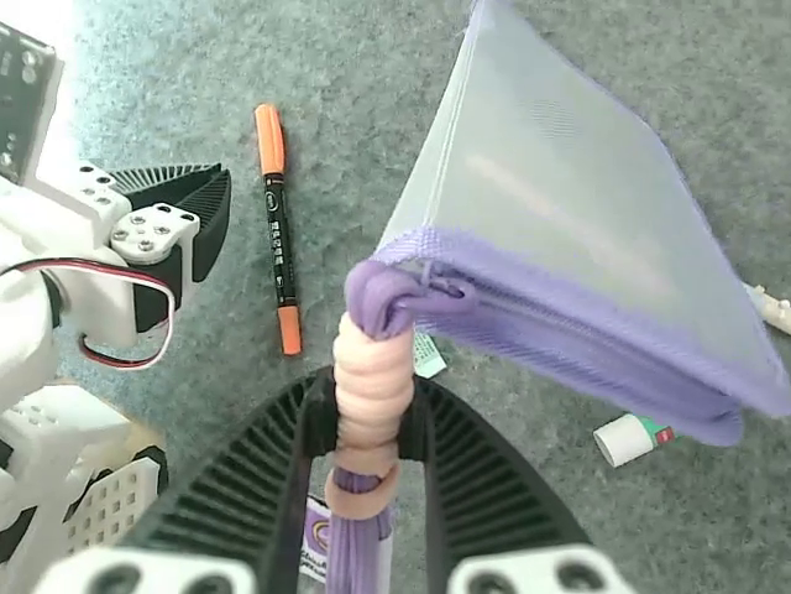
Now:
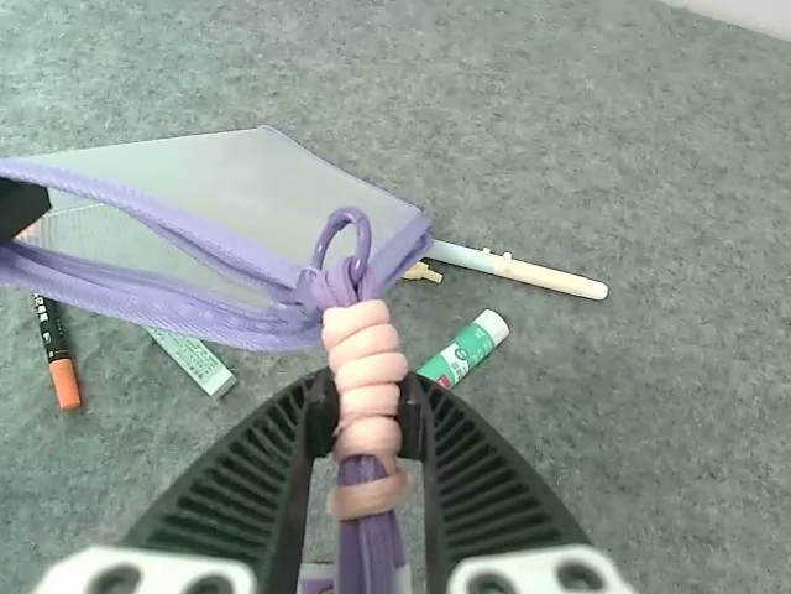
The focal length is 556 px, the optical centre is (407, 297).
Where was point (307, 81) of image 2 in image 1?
[589, 21]
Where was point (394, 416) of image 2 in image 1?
moved
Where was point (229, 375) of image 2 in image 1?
[441, 361]
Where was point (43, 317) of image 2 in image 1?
[279, 260]
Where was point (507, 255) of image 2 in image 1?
[785, 302]
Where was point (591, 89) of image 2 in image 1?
out of view
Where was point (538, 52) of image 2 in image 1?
out of view
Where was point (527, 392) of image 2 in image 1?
[757, 464]
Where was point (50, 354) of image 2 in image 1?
[280, 299]
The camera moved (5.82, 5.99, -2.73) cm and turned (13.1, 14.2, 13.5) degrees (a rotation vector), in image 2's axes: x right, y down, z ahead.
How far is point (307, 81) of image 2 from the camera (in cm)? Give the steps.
In image 1: (589, 21)
Lens distortion: small
Without the rotation = (589, 21) rotated by (-13.1, -14.2, -13.5) degrees = (391, 157)
Disparity in x = 391 - 307 = 84 px
Pixels from centre = 391 - 407 = -16 px
Depth = (focal length · move right - pixels from centre · move ahead) / disparity = (556 · 5.82 - (-16) · (-2.73)) / 84 = (3235.92 - 43.68) / 84 = 3192.24 / 84 = 38.0 cm
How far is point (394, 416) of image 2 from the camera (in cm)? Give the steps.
In image 1: it moved, so can't triangulate
Depth by eye ≈ 12.6 cm
